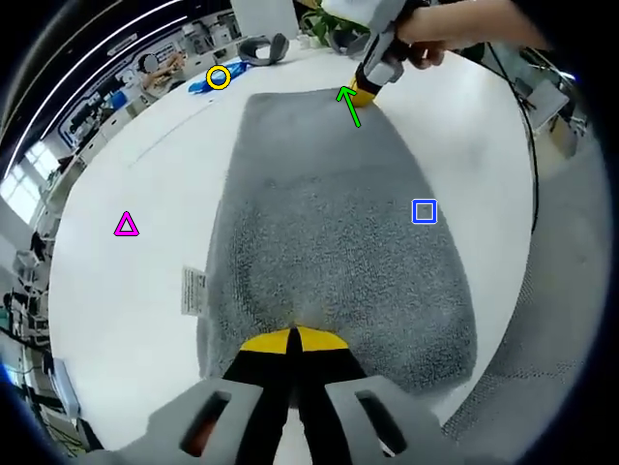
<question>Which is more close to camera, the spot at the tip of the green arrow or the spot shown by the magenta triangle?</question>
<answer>the spot shown by the magenta triangle</answer>
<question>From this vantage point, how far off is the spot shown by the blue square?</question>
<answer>0.140 meters</answer>
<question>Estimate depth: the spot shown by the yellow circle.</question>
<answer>0.406 meters</answer>
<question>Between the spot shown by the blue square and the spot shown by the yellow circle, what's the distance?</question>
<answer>0.590 meters</answer>
